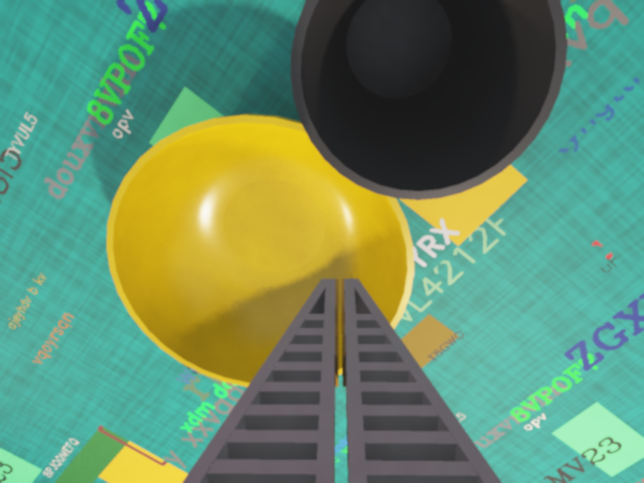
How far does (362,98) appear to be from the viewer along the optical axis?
0.22m

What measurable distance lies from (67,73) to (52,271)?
4.67 inches

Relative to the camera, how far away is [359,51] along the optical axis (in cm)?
23.2

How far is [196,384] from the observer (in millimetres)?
332

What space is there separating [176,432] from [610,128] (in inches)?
12.86

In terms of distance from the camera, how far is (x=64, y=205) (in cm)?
28.1

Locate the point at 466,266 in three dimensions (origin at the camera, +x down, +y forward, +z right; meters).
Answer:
(0.014, 0.282, 0.081)

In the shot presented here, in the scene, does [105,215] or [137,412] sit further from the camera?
[137,412]

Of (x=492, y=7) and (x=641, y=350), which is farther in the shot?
(x=641, y=350)

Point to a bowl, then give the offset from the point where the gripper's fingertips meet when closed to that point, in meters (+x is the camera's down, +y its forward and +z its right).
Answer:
(246,242), offset (-0.013, 0.150, -0.047)

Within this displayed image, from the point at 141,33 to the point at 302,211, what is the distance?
116 mm

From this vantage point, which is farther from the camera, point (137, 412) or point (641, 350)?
point (137, 412)

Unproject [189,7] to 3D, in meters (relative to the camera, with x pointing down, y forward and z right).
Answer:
(-0.108, 0.232, -0.061)

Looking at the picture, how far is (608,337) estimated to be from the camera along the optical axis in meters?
0.30

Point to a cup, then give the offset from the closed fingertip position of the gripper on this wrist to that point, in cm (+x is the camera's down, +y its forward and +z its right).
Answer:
(426,88), offset (-8.6, 10.9, 4.5)

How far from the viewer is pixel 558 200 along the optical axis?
0.860ft

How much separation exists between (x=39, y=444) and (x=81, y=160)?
229 millimetres

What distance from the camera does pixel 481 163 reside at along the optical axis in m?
0.16

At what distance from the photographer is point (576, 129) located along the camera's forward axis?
246 millimetres
